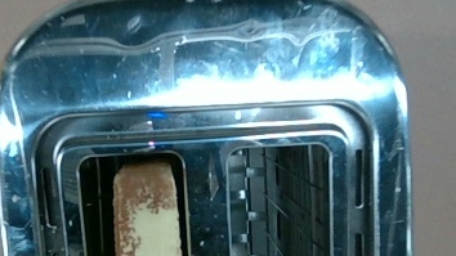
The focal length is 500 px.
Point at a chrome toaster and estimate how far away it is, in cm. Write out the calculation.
Position in the image: (266, 89)
Edges: (1, 238), (410, 226)
Span in the image = √((410 - 1)² + (238 - 226)²) = 409 px
Real span ≈ 14.8 cm
Depth = focal length × real span / span in the image = 500 × 14.8 / 409 = 18.1 cm
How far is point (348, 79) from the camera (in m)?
0.173
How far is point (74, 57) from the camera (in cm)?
16.4
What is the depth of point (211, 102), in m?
0.168
